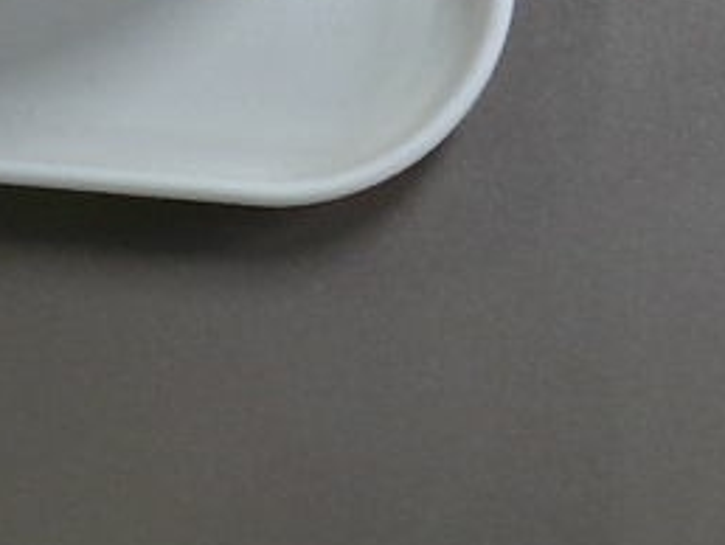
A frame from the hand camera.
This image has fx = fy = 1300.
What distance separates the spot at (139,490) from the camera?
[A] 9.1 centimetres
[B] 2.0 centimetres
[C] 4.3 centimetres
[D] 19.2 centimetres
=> D
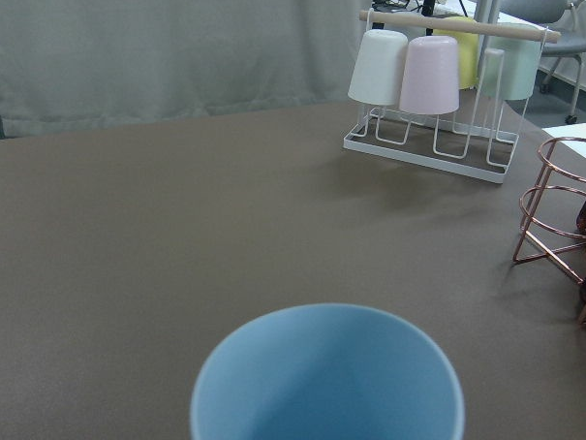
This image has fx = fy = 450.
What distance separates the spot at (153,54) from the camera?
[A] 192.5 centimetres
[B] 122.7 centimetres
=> B
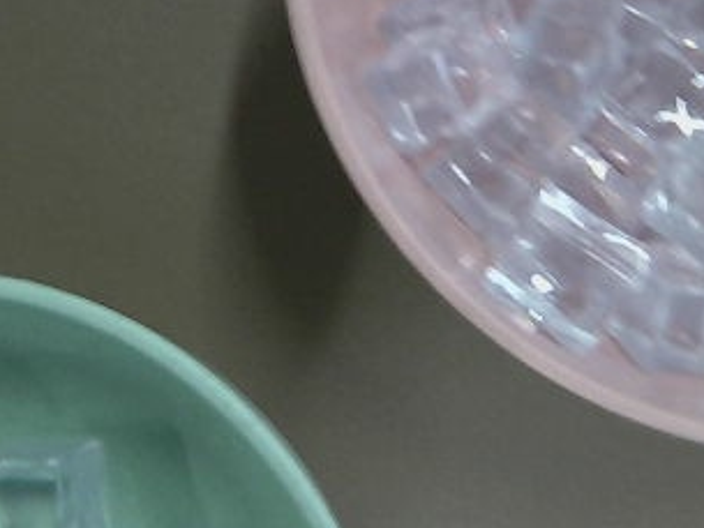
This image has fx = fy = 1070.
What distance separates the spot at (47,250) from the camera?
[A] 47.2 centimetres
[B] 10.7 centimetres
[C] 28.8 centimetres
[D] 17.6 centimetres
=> C
